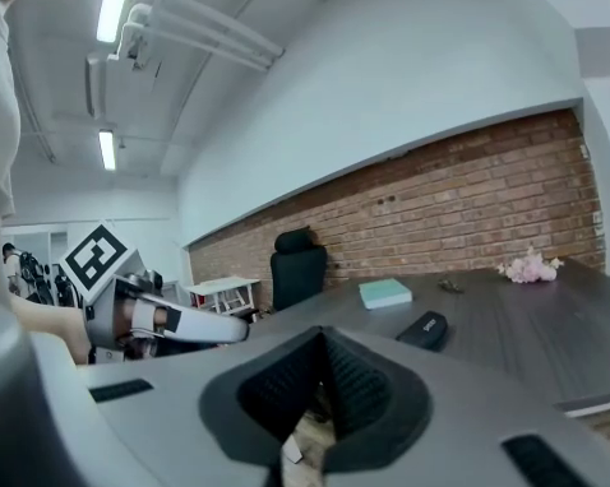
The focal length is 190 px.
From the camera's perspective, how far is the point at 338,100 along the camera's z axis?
0.991 meters

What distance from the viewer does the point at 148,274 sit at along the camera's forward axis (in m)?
0.171

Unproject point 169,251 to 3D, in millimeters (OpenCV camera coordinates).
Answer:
(-2937, 210, 3762)

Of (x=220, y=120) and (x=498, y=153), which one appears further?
(x=220, y=120)

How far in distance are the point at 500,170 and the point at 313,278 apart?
1206mm

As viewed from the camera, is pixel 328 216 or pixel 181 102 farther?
pixel 181 102

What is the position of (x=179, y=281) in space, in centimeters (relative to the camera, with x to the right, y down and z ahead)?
(-272.5, 83.4, 382.1)

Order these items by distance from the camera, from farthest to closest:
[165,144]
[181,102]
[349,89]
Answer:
[165,144] > [181,102] > [349,89]

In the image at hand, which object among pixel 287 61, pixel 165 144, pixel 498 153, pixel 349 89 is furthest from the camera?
pixel 165 144

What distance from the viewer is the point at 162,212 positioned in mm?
3742

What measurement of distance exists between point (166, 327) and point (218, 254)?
284.1 centimetres

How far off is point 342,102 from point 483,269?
119.6cm

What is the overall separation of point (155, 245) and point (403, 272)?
4505 mm

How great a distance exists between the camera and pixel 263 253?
6.221ft

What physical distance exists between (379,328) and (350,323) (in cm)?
10.3

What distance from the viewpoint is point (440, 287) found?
0.652 meters

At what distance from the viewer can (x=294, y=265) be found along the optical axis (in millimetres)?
1363

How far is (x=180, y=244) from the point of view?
3.948 meters

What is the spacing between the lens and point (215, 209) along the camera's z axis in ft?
7.750

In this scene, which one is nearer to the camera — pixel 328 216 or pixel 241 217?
pixel 328 216

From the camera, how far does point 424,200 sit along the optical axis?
0.861m

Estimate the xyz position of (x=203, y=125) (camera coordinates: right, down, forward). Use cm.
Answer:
(-167.6, -186.1, 262.2)

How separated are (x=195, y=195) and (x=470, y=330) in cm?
353.9
